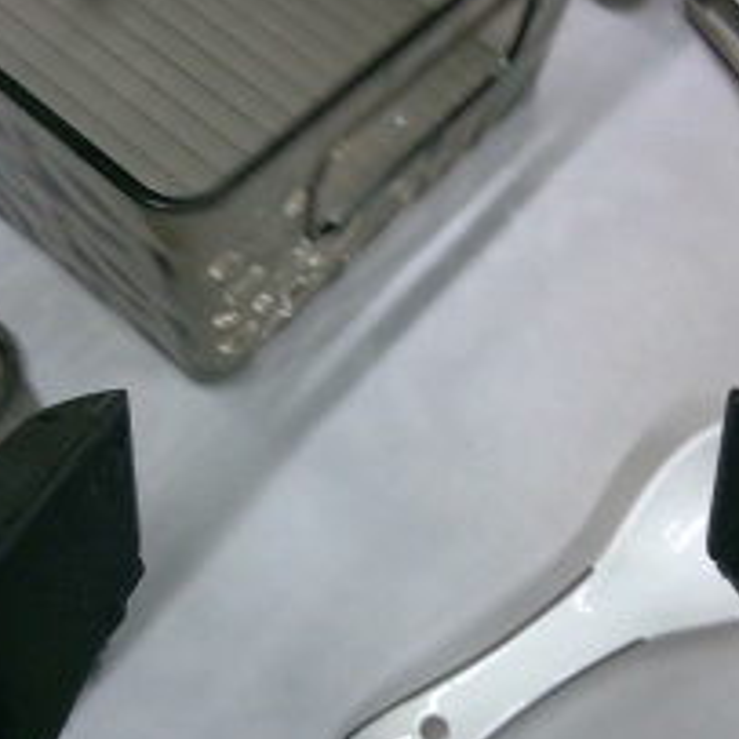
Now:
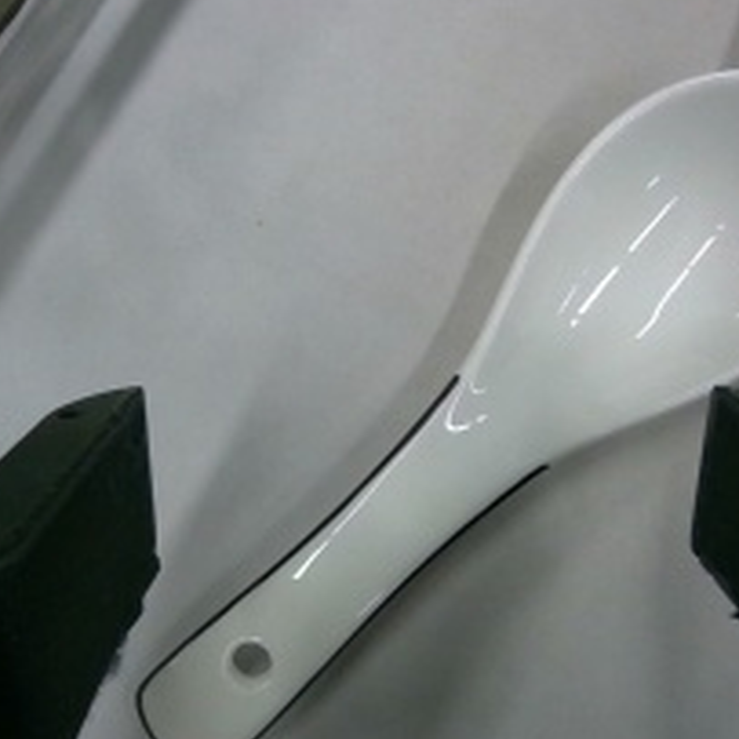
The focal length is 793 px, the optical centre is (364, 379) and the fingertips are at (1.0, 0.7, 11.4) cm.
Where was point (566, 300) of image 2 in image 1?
[670, 530]
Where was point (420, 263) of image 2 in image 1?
[567, 490]
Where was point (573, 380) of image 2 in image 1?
[668, 588]
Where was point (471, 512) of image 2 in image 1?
[593, 658]
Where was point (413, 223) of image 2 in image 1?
[566, 463]
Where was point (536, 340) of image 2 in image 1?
[647, 556]
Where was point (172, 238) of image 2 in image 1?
[409, 439]
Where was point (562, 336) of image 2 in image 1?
[665, 557]
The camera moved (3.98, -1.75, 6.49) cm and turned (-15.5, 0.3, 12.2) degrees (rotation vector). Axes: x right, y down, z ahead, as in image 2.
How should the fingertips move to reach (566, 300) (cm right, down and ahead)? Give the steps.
Same point in image 1: (670, 530)
Lens distortion: small
With the camera's turn undone = (670, 530) rotated by (15.5, -0.3, -12.2) degrees = (666, 248)
Parallax in x = 666 - 566 = 100 px
Pixels from centre = 666 - 364 = 302 px
Depth = (focal length × move right - pixels from centre × move ahead) / parallax = (793 × 3.98 - 302 × 6.49) / 100 = (3156.14 - 1959.98) / 100 = 1196.16 / 100 = 12.0 cm
Right of the camera = (x - centre x) × depth / focal length = (566 - 364) × 12.0 / 793 = 3.1 cm
Down from the camera = (y - centre y) × depth / focal length = (300 - 379) × 12.0 / 793 = -1.2 cm
Offset = (right, down, depth) - fingertips = (3.1, -1.2, 12.0) - (1.0, 0.7, 11.4) = (2.1, -1.9, 0.6) cm
Between the fingers? maybe
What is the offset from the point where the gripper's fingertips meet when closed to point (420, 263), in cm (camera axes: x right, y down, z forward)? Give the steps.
Same point in image 1: (567, 490)
Lens distortion: small
With the camera's turn undone = (567, 490) rotated by (15.5, -0.3, -12.2) degrees = (560, 230)
Parallax in x = 560 - 420 = 140 px
Pixels from centre = 560 - 364 = 196 px
Depth = (focal length × move right - pixels from centre × move ahead) / parallax = (793 × 3.98 - 196 × 6.49) / 140 = (3156.14 - 1272.04) / 140 = 1884.1 / 140 = 13.5 cm
Right of the camera = (x - centre x) × depth / focal length = (420 - 364) × 13.5 / 793 = 1.0 cm
Down from the camera = (y - centre y) × depth / focal length = (263 - 379) × 13.5 / 793 = -2.0 cm
Offset = (right, down, depth) - fingertips = (1.0, -2.0, 13.5) - (1.0, 0.7, 11.4) = (0.0, -2.7, 2.1) cm
Between the fingers? no
